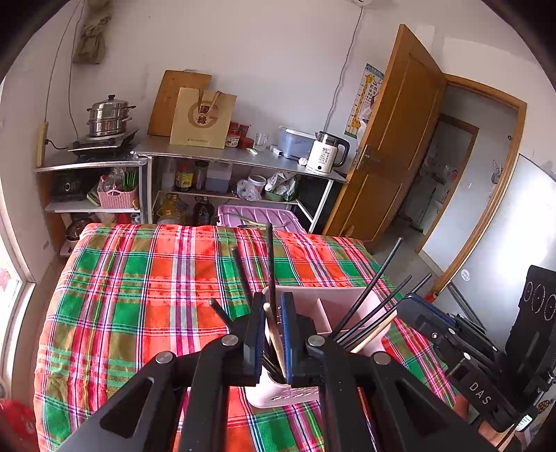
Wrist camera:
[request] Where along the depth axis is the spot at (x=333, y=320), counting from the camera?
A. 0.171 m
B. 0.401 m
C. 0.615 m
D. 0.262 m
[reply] D.
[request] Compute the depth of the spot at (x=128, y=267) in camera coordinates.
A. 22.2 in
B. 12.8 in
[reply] B.
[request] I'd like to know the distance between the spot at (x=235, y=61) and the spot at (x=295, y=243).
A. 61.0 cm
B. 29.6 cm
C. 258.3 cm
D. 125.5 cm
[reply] D.
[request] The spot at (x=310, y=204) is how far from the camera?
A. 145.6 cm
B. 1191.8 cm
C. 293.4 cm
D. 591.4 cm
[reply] A.
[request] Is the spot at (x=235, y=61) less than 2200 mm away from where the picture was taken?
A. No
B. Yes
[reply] B.
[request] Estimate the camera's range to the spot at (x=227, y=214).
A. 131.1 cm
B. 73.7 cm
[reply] A.
